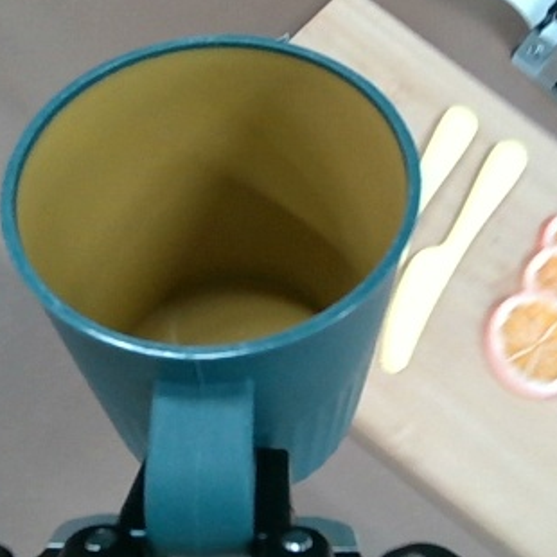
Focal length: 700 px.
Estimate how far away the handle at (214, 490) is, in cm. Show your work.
Physical size ~ 1.8 cm
Edge pixels: (146, 490), (254, 490)
Apparent size = 254 - 146 = 108 px
Distance from the camera = focal length * physical size / apparent size = 700 * 1.8 / 108 = 11.7 cm
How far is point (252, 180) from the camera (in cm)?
18.7
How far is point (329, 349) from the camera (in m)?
0.129
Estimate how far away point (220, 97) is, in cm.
16.8
